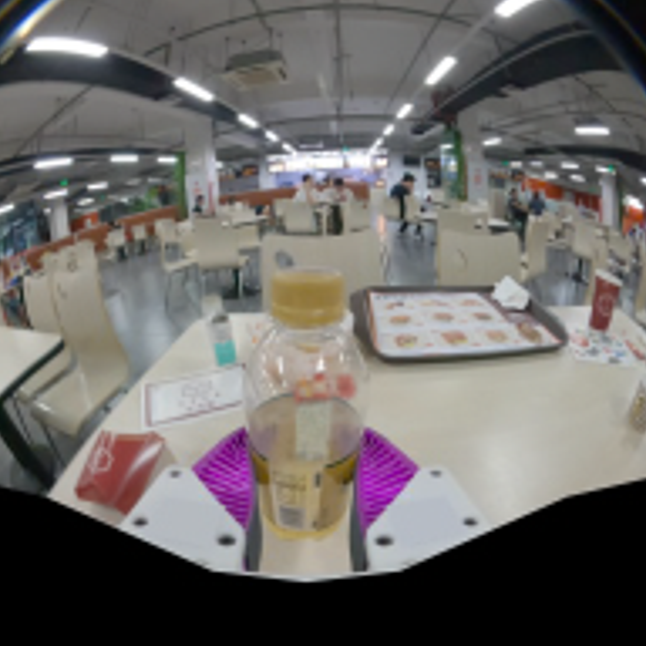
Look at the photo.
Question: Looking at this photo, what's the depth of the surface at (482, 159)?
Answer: about 17.5 ft

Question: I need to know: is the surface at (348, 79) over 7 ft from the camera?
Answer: yep

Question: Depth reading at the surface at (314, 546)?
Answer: about 0.6 ft

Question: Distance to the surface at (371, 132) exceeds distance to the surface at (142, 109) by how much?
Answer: about 9.3 ft

